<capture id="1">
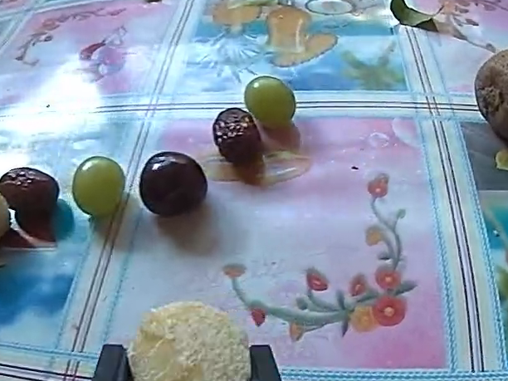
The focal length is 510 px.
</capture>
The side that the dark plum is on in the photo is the left.
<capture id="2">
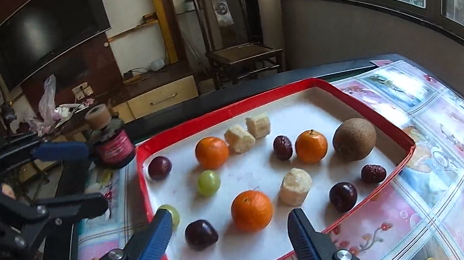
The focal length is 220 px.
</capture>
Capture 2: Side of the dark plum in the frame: right.
